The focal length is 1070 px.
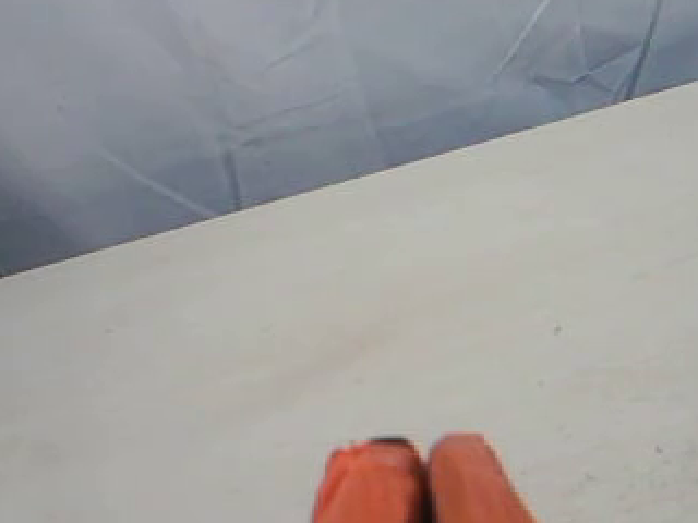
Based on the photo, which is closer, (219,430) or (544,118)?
(219,430)

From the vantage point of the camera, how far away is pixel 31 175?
2.540 feet

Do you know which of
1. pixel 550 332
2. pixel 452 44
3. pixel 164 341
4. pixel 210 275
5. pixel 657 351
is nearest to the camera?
pixel 657 351

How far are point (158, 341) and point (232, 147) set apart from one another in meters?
0.21

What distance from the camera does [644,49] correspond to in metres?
0.73

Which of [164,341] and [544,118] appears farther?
[544,118]

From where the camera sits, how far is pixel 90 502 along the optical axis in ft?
1.57

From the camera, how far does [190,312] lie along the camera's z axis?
23.75 inches

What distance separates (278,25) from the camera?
0.72 metres

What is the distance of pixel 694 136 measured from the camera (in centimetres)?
61.2

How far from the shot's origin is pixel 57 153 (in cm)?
76.5

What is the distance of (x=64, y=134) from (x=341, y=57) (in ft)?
0.66

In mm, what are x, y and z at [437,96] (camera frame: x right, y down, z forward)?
(62, -115, 744)

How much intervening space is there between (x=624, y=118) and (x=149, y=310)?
31.0 centimetres

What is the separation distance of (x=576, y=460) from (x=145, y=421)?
0.22 meters

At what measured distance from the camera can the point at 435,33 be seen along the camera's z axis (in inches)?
28.43

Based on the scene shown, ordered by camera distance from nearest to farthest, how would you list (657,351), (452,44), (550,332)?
(657,351) < (550,332) < (452,44)

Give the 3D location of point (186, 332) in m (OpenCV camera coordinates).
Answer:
(-0.087, 0.038, 0.586)

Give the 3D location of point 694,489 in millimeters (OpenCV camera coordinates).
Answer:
(123, 81, 379)

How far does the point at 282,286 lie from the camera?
60.0 centimetres

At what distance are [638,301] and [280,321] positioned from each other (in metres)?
0.19

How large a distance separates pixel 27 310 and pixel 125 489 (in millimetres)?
222

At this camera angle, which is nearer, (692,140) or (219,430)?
(219,430)
